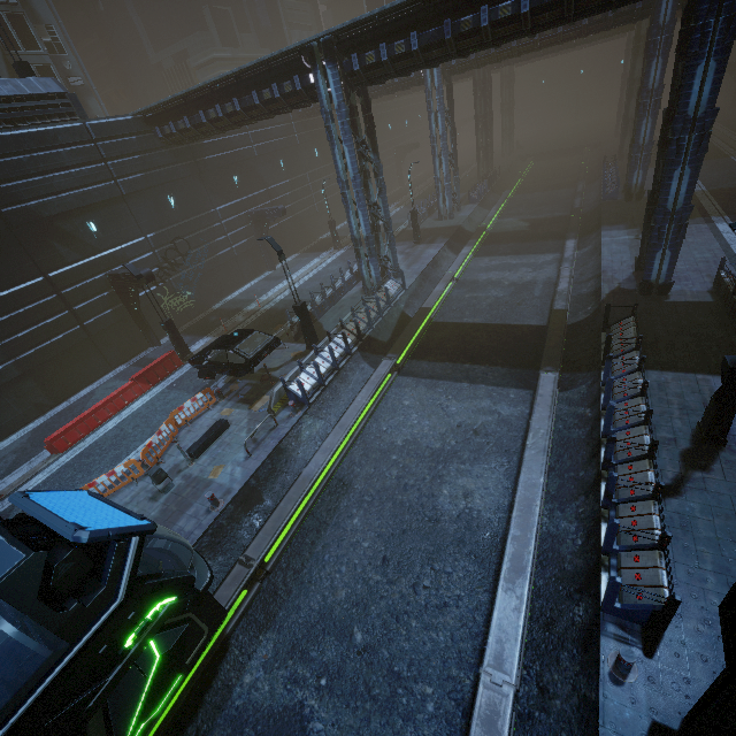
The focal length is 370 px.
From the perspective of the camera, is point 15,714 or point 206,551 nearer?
point 15,714

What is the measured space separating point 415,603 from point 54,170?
25.3m

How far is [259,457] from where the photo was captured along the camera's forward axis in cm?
1305

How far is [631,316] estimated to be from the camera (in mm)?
13805

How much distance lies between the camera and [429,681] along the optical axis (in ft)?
25.7

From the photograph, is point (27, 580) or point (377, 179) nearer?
point (27, 580)

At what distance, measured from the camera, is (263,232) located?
1177 inches

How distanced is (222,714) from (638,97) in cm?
3764

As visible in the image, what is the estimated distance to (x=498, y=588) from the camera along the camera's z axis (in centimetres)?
834

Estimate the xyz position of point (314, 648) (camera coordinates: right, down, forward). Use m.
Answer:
(-1.28, 6.70, 8.80)

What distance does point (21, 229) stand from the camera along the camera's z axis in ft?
58.5

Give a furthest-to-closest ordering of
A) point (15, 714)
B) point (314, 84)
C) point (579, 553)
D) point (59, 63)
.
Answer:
point (59, 63) → point (314, 84) → point (579, 553) → point (15, 714)

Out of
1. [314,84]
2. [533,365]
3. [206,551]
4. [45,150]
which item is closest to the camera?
[206,551]

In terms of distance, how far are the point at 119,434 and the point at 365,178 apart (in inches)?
712

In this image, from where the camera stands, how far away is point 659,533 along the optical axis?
24.7 feet

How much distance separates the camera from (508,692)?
22.6ft

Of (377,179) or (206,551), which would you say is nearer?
(206,551)

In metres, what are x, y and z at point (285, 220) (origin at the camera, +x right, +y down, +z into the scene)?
(-7.44, -13.36, 33.28)

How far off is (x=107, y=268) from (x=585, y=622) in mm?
26091

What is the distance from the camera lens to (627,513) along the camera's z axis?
829 cm

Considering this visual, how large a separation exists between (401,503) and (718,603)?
7205mm

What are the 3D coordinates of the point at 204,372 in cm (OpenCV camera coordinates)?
(-729, 18, 1636)

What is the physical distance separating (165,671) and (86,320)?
19655 mm
